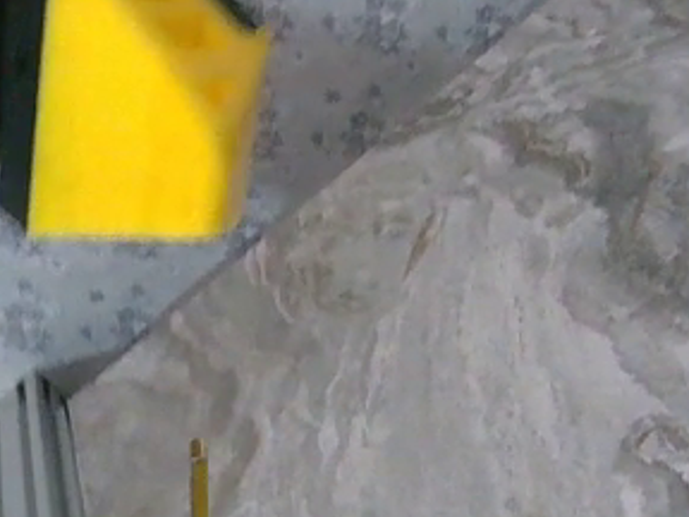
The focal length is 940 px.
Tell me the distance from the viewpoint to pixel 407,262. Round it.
Around 0.54 m.
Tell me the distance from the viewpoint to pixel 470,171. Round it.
Around 0.56 m.
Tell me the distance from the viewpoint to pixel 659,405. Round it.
Around 0.39 m.
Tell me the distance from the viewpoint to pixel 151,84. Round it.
Around 0.13 m.
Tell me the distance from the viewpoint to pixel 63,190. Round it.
Around 0.16 m.
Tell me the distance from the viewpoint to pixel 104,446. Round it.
Around 0.59 m.
